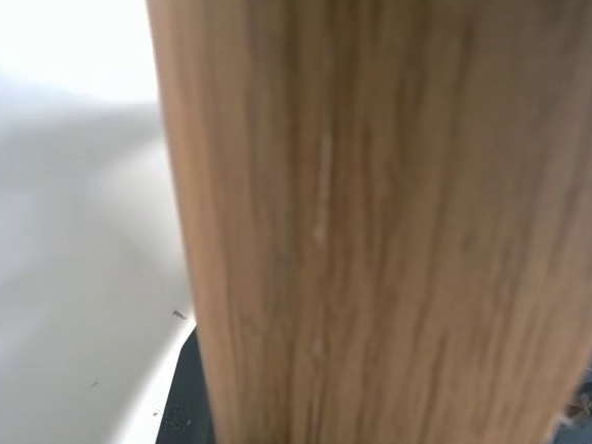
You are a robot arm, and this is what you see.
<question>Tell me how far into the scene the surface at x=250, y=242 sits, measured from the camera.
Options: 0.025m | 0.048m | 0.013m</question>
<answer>0.048m</answer>
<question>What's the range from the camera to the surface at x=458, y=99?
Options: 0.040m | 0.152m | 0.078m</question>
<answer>0.040m</answer>
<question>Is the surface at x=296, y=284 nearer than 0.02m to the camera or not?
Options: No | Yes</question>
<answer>No</answer>
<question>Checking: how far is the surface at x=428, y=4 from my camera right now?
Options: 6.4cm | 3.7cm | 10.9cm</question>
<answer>3.7cm</answer>
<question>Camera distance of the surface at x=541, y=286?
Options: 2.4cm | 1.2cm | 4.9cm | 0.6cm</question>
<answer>4.9cm</answer>
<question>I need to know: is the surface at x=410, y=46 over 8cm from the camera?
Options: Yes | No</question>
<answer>No</answer>
